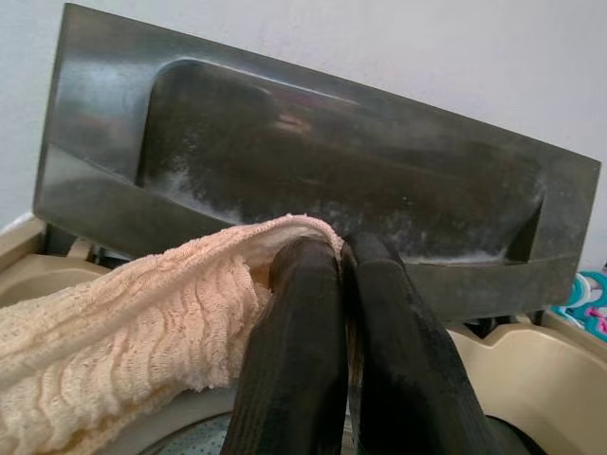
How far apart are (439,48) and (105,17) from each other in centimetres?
39.9

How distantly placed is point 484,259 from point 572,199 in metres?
0.12

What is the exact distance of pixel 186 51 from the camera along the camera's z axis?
0.885 feet

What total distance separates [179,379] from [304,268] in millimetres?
42

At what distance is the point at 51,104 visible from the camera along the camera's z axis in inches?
9.77

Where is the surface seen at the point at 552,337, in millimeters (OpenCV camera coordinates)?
(259, 118, 396)

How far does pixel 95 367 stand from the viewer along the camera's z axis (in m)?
0.09

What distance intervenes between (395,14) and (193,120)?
0.32 metres

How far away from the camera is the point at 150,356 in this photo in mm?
86

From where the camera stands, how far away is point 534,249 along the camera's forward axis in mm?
400

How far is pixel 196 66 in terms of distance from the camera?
10.82 inches

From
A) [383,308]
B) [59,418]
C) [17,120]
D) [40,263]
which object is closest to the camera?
[383,308]

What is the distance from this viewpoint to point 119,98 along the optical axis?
0.26 meters

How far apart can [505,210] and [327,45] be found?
0.903ft

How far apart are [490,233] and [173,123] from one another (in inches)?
12.53

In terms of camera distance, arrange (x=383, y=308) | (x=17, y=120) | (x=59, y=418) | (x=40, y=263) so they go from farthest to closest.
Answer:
(x=17, y=120), (x=40, y=263), (x=59, y=418), (x=383, y=308)

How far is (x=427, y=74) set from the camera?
49.3cm

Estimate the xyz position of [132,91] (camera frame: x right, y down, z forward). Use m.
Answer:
(-0.117, -0.092, 0.262)

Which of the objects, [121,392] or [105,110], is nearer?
[121,392]

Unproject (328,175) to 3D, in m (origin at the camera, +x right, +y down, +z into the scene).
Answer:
(0.022, -0.042, 0.328)

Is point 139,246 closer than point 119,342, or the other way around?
point 119,342

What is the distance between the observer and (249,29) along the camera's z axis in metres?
0.43

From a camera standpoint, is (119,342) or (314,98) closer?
(119,342)
